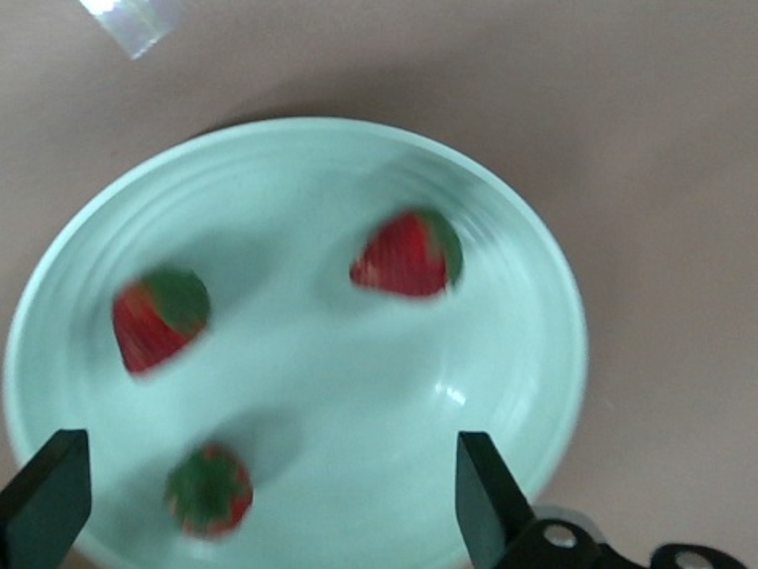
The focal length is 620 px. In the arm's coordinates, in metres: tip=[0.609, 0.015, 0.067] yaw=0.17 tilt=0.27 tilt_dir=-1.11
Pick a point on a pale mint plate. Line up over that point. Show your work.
Pale mint plate: at (537, 300)
Where the gripper would land: (270, 318)
Error right in the image ≈ 0.096 m
Error up in the image ≈ 0.007 m
Image right, in the arm's axes = (cos(yaw), sin(yaw)) = (cos(0.17), sin(0.17)) = (0.986, 0.169)
Image up, in the arm's axes = (-sin(yaw), cos(yaw)) = (-0.169, 0.986)
Move = error right * image right + error up * image up = 0.096 * (0.986, 0.169) + 0.007 * (-0.169, 0.986) = (0.093, 0.023) m
Goal = tip + move = (0.609, 0.015) + (0.093, 0.023) = (0.702, 0.038) m
Distance to move = sqrt(0.093^2 + 0.023^2) = 0.096 m
Lined up already (within 0.02 m)? 0.096 >= 0.02, so no
